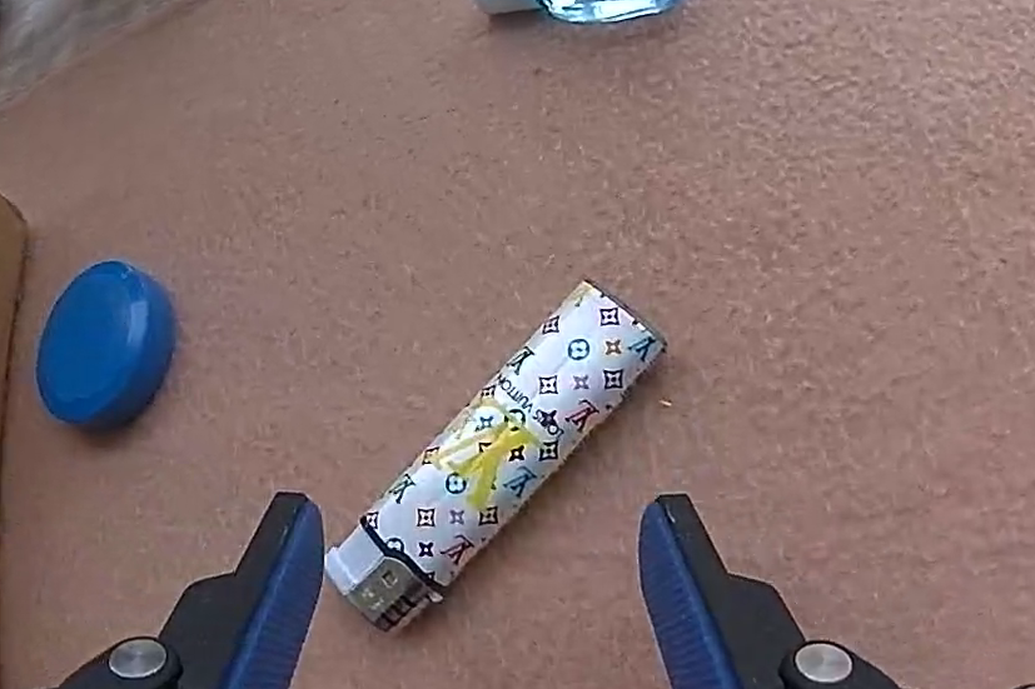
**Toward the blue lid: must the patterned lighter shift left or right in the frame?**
Left

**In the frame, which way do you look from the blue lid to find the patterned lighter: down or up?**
Down

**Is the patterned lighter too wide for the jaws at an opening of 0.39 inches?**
Yes

